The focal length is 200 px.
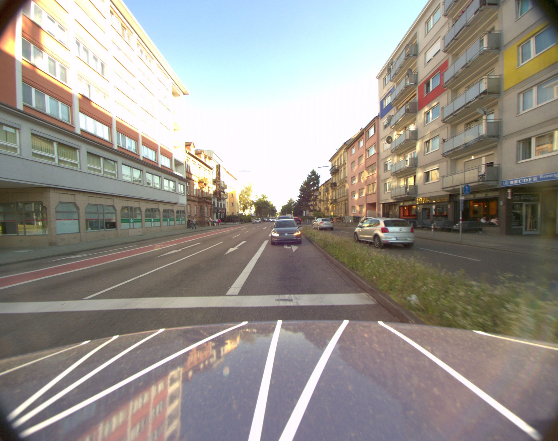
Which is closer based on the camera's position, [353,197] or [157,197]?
[157,197]

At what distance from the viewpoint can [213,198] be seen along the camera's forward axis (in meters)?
45.4

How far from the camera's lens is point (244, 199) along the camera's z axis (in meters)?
68.1

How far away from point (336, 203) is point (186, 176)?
3407 centimetres

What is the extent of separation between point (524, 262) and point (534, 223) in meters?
10.4

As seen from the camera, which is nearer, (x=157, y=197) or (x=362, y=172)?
(x=157, y=197)

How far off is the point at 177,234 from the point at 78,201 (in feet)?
30.3

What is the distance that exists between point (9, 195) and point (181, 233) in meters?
12.9

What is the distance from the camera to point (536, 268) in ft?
19.9

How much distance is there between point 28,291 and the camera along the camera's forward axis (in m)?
5.23

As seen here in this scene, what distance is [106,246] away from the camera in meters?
14.3

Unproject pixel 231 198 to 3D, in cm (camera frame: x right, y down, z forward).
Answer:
(-1500, -739, 6056)

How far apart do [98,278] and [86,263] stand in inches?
160

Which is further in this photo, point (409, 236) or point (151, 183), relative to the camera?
point (151, 183)

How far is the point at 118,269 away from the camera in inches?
297

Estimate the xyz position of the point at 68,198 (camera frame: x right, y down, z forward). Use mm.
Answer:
(-15457, -1780, 14305)

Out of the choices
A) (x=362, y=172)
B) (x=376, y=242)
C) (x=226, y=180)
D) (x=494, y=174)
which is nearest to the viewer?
(x=376, y=242)

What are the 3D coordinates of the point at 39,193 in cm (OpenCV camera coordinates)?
(-1603, -196, 1306)

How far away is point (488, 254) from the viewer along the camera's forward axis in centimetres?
834

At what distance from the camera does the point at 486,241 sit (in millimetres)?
11263

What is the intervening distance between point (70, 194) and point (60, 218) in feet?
6.10

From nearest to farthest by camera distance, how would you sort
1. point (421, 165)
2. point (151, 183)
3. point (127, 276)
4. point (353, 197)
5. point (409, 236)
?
point (127, 276) < point (409, 236) < point (421, 165) < point (151, 183) < point (353, 197)

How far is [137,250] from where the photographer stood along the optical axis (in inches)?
494
